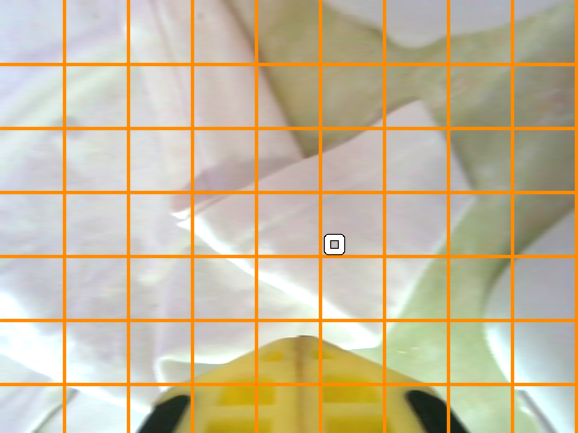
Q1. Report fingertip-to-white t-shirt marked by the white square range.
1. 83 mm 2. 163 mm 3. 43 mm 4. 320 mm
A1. 1

